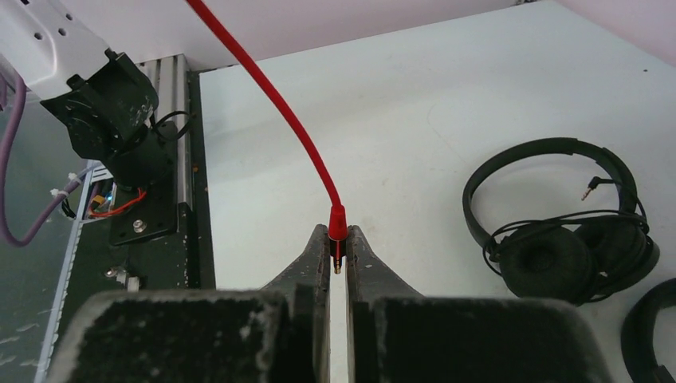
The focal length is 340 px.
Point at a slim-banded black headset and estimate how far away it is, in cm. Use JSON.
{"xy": [573, 266], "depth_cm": 25.6}
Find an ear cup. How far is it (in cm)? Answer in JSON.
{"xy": [548, 270], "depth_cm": 26.6}
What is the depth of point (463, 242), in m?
0.350
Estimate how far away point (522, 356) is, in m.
0.030
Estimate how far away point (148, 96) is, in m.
0.357
